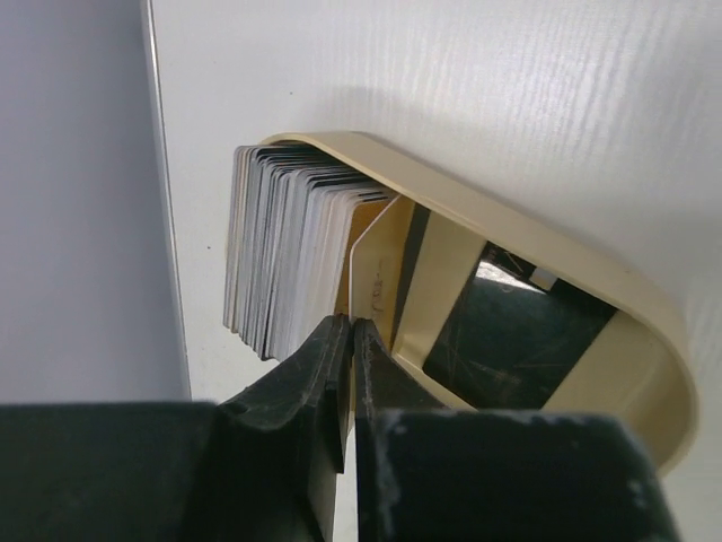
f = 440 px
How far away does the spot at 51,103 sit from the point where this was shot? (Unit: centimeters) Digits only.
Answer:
27.4
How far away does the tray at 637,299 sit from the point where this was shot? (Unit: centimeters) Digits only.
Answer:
13.9
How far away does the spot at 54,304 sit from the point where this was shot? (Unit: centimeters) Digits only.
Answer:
31.1
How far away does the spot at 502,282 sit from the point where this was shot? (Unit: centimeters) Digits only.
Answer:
18.2
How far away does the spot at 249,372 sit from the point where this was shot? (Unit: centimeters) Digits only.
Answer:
31.0
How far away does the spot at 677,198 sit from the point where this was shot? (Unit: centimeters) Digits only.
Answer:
14.6
